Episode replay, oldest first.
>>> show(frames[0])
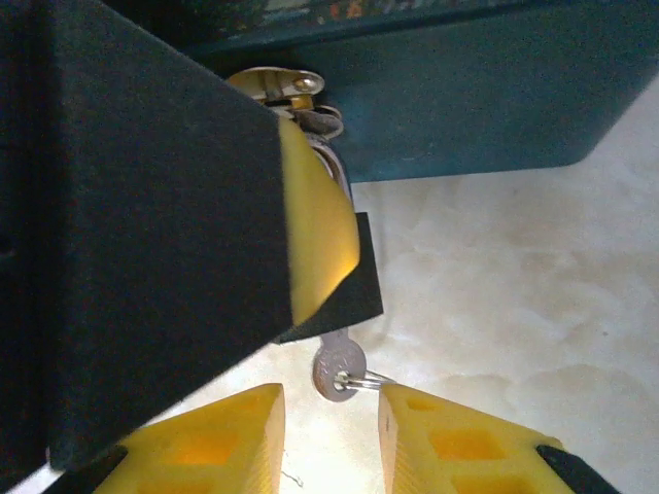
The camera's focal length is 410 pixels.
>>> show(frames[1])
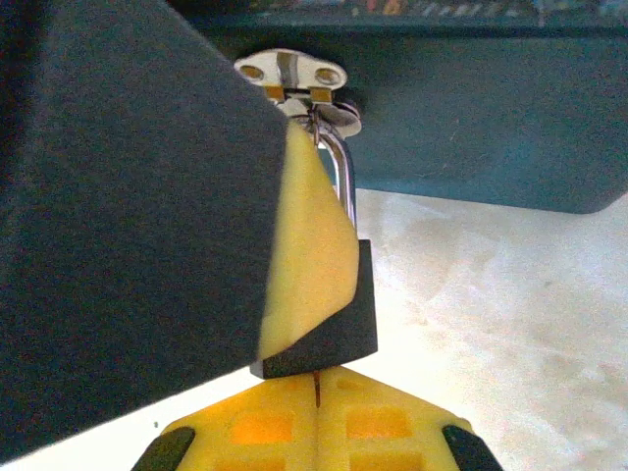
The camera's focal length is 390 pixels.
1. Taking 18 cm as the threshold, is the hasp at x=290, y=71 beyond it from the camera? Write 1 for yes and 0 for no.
0
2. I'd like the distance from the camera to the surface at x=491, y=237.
about 12.2 cm
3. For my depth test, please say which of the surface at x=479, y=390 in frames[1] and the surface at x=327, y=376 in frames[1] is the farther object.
the surface at x=479, y=390 in frames[1]
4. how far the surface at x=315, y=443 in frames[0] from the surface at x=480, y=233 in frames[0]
about 8.5 cm
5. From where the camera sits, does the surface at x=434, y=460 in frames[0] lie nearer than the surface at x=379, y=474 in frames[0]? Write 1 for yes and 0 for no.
1
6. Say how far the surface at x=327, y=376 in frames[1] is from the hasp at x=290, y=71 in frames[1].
about 6.4 cm
